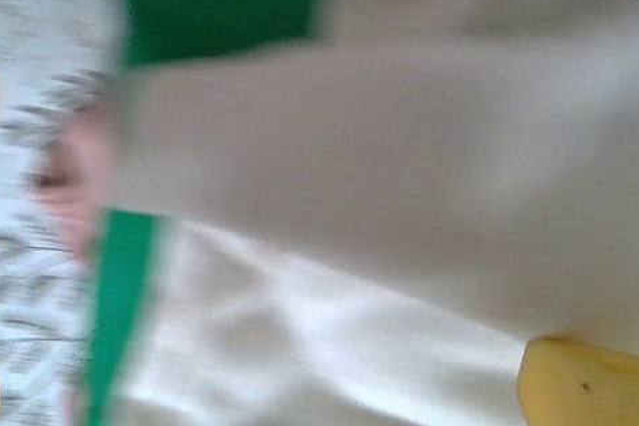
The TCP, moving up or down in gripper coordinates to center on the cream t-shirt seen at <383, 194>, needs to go 2.2 cm up.
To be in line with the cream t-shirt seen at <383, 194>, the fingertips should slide 2.5 cm to the right.
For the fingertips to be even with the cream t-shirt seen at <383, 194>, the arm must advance 2.3 cm.
